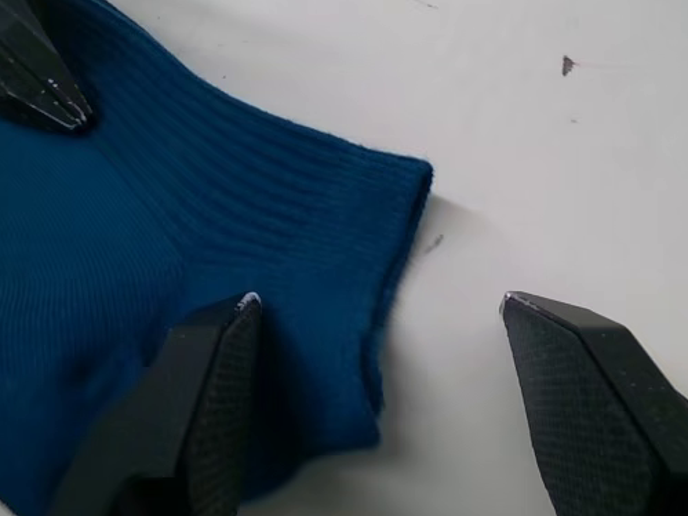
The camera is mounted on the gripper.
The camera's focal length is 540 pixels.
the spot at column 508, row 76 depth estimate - 13.4 cm
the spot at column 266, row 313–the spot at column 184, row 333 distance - 3.0 cm
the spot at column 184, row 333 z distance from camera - 7.9 cm
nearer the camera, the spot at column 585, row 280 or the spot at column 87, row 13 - the spot at column 585, row 280
